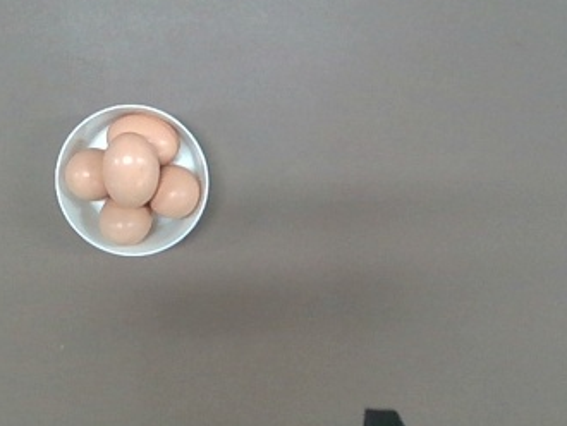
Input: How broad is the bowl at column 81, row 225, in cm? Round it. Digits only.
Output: 12
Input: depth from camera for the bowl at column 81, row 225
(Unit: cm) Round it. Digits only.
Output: 53
